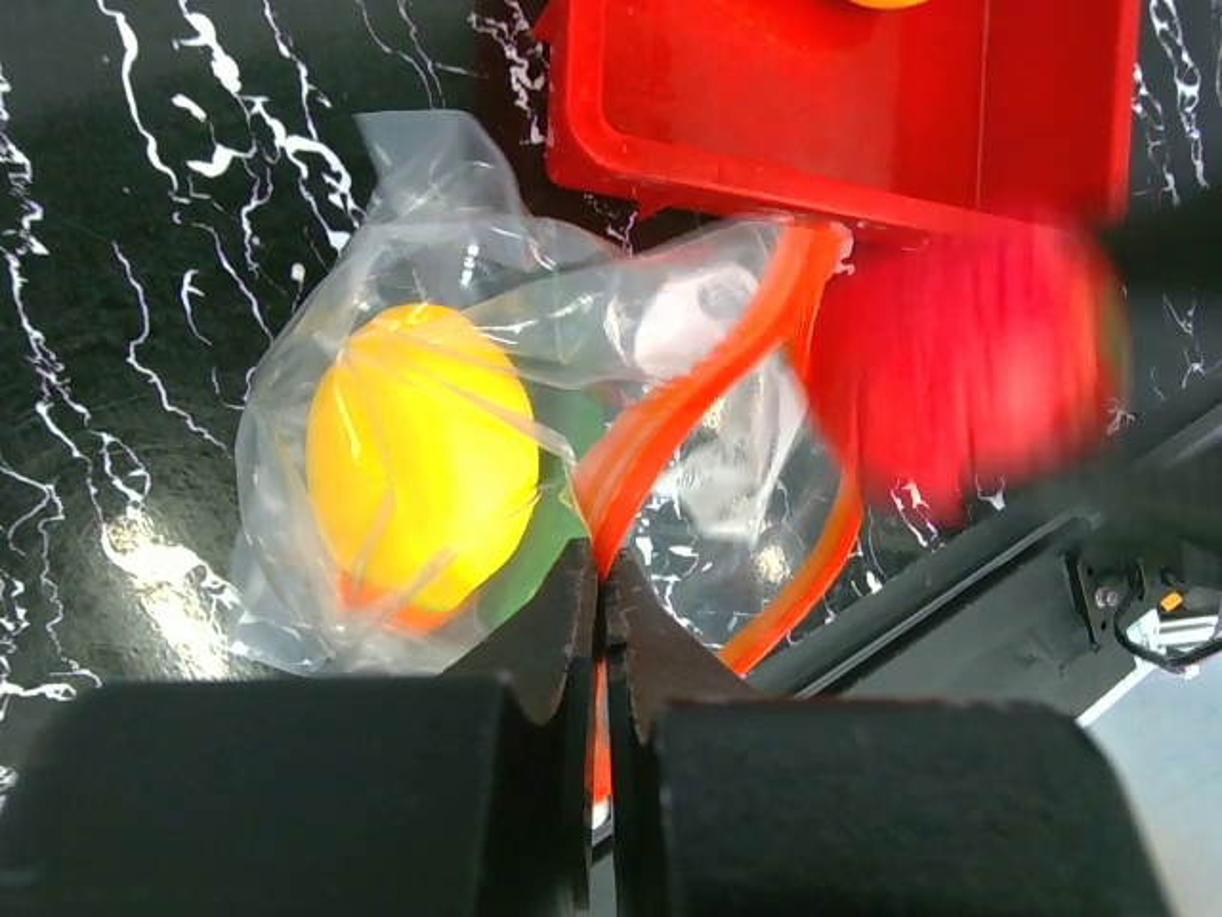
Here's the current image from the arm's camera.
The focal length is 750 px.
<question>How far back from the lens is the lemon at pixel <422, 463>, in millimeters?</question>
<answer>205 millimeters</answer>
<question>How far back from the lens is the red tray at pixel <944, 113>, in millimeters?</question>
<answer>411 millimeters</answer>
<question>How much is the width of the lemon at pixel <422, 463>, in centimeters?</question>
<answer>7.1 centimeters</answer>
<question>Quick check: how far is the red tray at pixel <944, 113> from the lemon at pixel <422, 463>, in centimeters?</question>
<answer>36.9 centimeters</answer>
